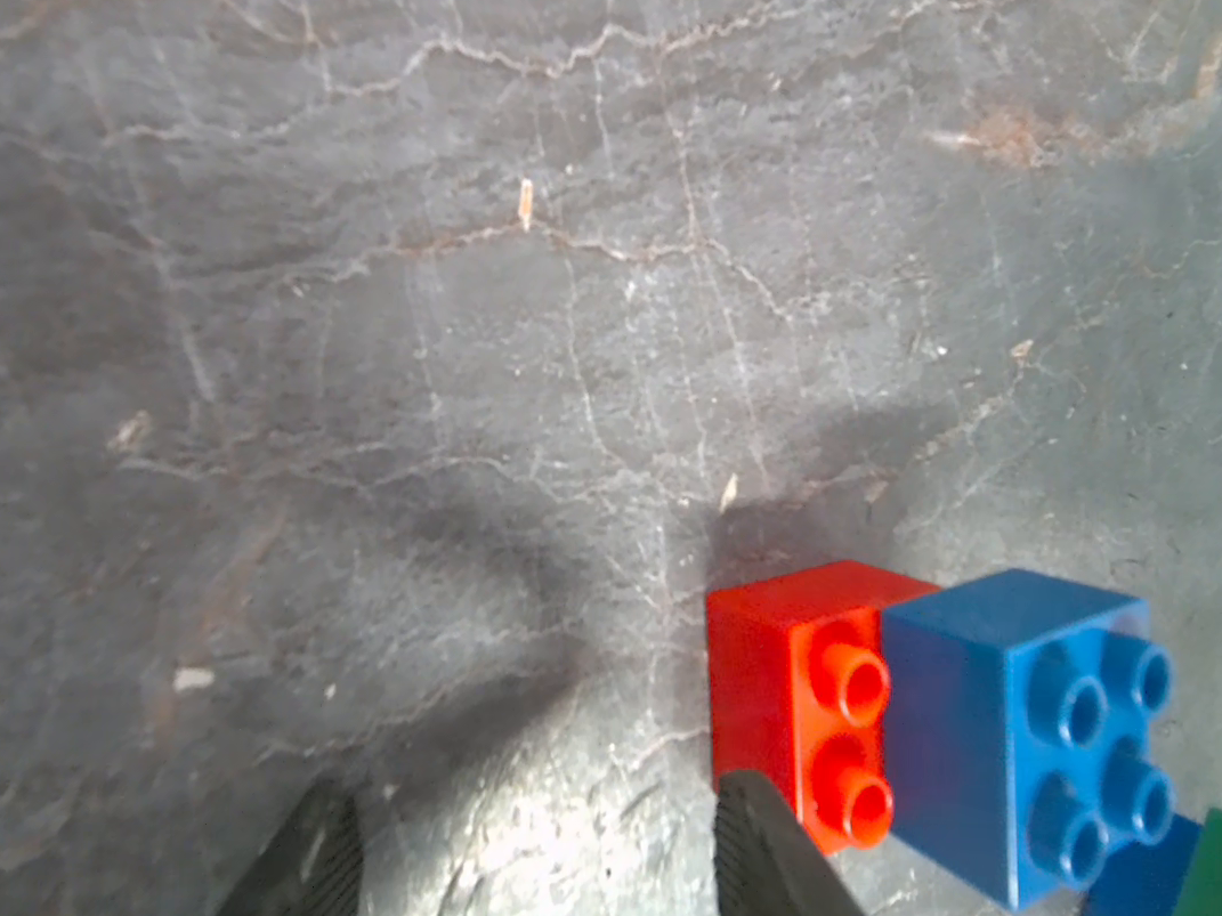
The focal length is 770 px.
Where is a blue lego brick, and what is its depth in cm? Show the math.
Location: (1035, 675)
Opposite edges: (883, 742), (1148, 739)
Apparent span = √((1148 − 883)² + (742 − 739)²) = 265 px
True span ≈ 3.7 cm
Depth = focal length × true span ÷ apparent span = 770 × 3.7 ÷ 265 = 10.8 cm
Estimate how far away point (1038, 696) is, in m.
0.098
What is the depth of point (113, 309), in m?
0.086
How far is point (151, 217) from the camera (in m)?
0.087
